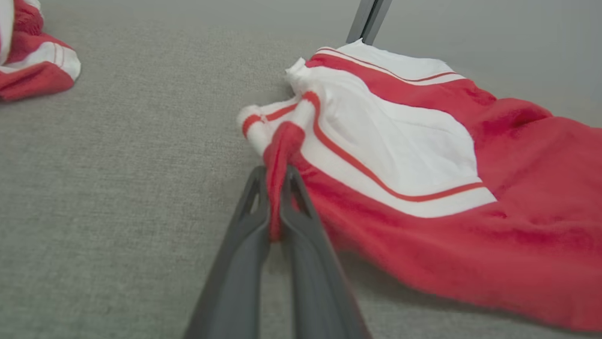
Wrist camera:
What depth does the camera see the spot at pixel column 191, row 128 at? Close to 7.2 inches.
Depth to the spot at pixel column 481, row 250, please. Depth: 6.2 inches.
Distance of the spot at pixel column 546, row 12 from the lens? It's about 25.6 inches away.
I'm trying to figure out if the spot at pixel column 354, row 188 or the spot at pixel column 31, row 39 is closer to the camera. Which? The spot at pixel column 354, row 188 is closer.
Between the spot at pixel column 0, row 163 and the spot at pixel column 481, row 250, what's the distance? Somewhere around 10.0 inches.
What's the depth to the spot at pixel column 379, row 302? It's about 5.7 inches away.
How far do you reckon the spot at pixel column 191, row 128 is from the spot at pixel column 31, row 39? roughly 5.7 inches
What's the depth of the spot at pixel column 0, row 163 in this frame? Roughly 5.4 inches.
